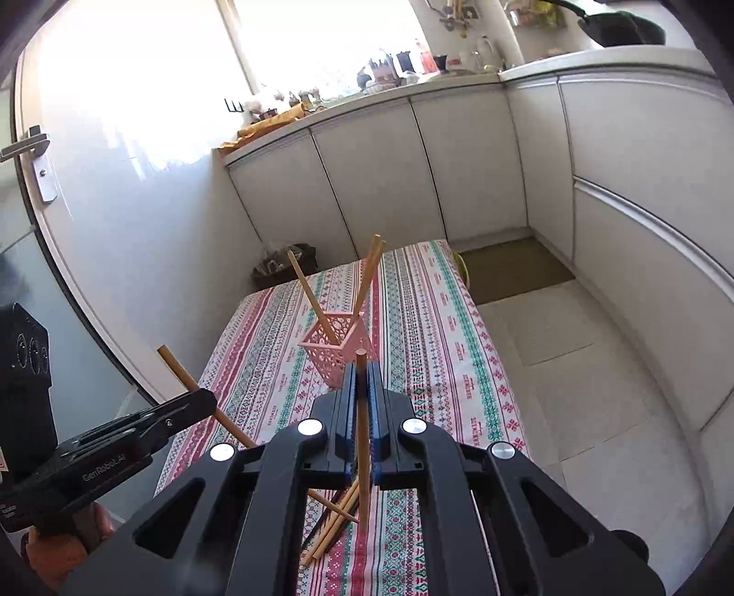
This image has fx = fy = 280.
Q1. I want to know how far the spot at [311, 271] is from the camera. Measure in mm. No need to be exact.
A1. About 1079mm.

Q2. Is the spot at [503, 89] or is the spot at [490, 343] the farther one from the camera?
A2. The spot at [503, 89].

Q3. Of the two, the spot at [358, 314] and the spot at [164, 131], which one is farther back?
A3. The spot at [164, 131].

